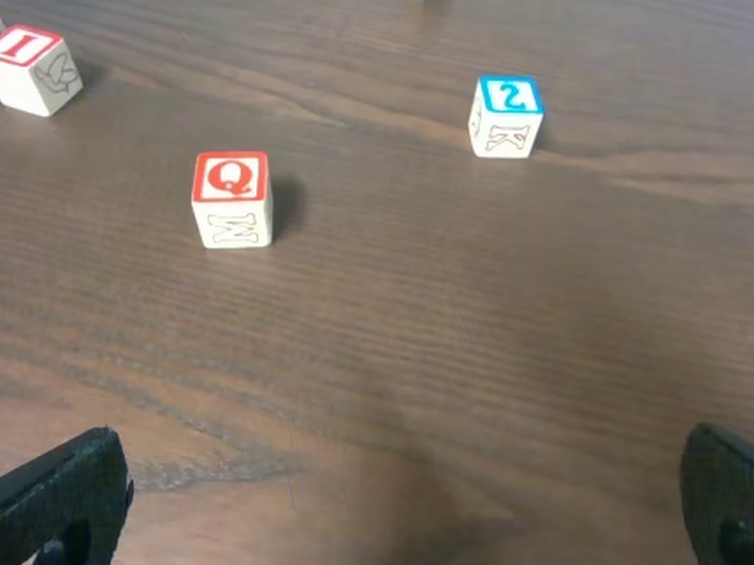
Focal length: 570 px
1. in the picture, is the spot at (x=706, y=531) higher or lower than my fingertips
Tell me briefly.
The spot at (x=706, y=531) is lower in the picture.
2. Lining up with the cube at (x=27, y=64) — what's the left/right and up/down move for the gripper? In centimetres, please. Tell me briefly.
Jog 18.1 centimeters to the left and 4.4 centimeters up.
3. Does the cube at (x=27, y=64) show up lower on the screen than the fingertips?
No.
